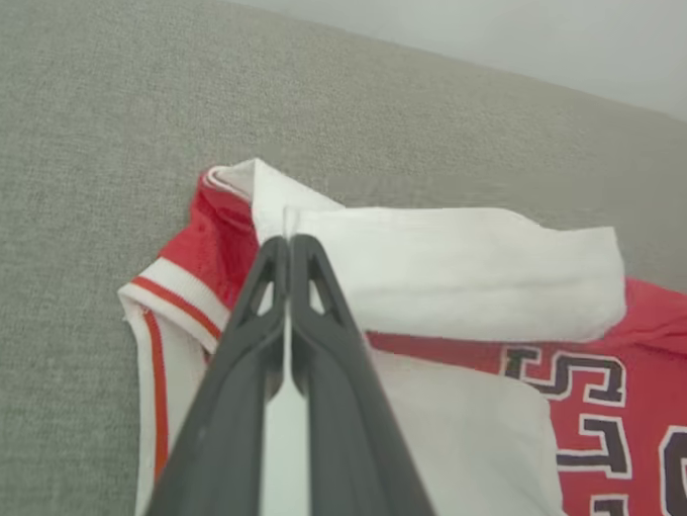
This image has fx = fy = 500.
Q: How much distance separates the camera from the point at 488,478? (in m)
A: 0.179m
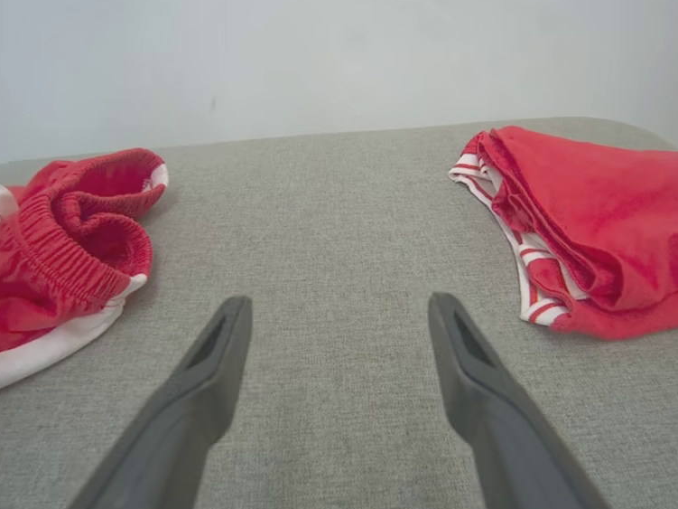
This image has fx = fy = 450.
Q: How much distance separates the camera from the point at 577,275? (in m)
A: 0.204m
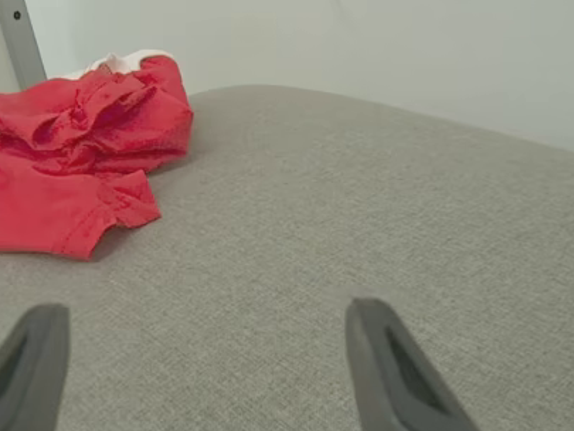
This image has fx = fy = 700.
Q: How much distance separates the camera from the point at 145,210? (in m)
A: 0.357m
